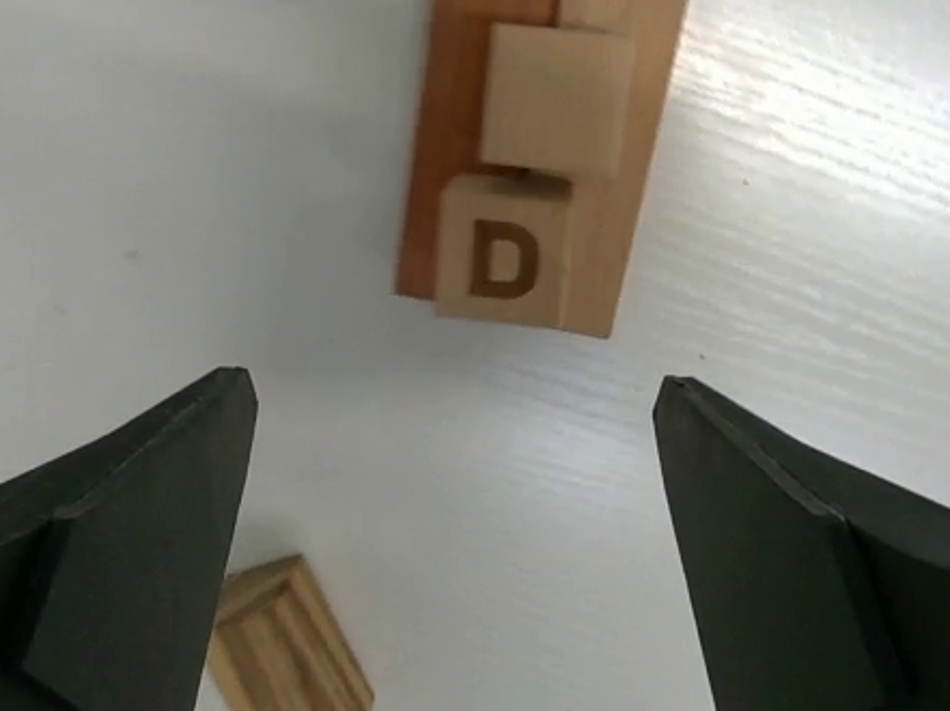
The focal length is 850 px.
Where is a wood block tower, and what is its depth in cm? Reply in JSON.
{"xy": [539, 158], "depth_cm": 18.4}
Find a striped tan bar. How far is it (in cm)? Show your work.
Pixel: (287, 668)
Opposite edges: (227, 703), (347, 644)
Size in pixels = √((347 - 227)² + (703 - 644)²) = 134 px
Real size ≈ 3.9 cm
Distance = focal length · real size / size in pixels = 850 · 3.9 / 134 = 24.7 cm
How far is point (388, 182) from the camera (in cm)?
23.5
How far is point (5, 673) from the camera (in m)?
0.070
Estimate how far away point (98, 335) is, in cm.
26.0
